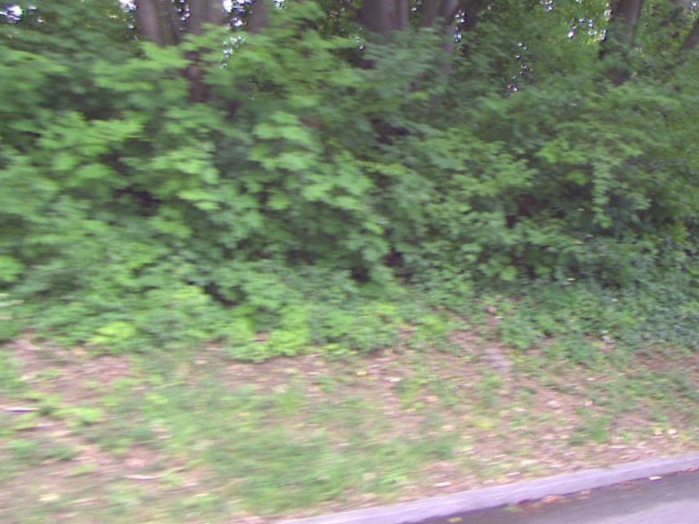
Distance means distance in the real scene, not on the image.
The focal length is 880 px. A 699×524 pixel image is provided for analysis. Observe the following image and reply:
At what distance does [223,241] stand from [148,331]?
65.7 inches

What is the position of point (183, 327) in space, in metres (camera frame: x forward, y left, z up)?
(6.10, 1.18, -0.44)

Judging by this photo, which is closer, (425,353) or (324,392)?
(324,392)

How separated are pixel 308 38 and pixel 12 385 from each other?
3.24m

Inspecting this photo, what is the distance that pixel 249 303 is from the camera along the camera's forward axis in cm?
665

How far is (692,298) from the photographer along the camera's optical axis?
9.76m

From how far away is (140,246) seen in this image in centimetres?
637

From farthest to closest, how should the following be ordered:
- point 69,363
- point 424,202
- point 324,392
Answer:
point 424,202 > point 324,392 > point 69,363

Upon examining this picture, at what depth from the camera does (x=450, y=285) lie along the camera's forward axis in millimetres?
8267

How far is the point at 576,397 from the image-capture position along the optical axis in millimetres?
6970

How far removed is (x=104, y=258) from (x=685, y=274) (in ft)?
22.1

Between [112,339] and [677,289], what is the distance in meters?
6.52

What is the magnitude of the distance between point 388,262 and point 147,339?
10.1 feet

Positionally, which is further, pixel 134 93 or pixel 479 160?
pixel 479 160

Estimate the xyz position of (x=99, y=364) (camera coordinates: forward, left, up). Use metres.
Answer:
(5.54, 1.62, -0.64)

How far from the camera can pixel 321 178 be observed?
672 cm

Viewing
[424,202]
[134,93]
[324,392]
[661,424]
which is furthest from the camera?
[424,202]

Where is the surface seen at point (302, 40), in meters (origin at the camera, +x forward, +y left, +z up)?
(6.91, 0.38, 1.68)

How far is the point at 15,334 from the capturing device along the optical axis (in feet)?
18.0

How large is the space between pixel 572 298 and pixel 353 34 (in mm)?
3576

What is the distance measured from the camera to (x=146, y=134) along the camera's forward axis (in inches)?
301

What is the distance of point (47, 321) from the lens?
226 inches

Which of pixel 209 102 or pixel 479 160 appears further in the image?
pixel 479 160
